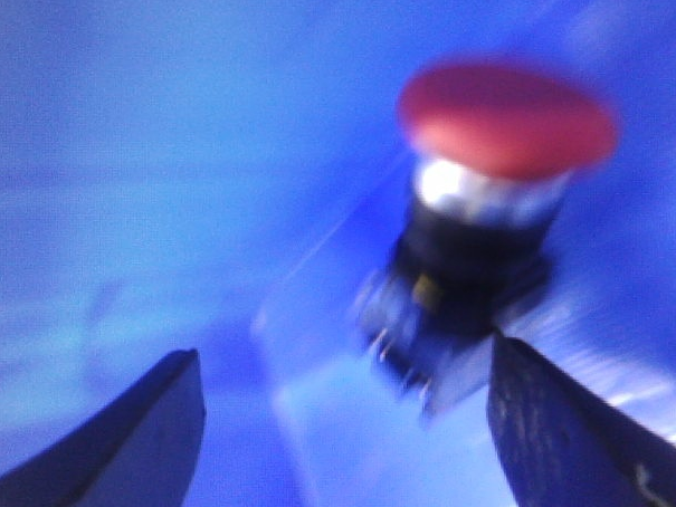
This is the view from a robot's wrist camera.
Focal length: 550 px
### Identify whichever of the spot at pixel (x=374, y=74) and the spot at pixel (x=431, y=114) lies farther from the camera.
The spot at pixel (x=374, y=74).

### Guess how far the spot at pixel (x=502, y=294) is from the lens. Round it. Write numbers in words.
Thirteen centimetres.

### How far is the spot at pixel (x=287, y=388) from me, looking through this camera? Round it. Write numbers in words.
Twenty-six centimetres.

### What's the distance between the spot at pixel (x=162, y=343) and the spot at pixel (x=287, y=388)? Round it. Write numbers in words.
Six centimetres.

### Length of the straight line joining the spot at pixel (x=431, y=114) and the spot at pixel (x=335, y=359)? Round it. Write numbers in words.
Fifteen centimetres.

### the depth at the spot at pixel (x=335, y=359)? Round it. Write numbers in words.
Twenty-three centimetres.

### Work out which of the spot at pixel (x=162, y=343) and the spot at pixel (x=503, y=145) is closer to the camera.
The spot at pixel (x=503, y=145).

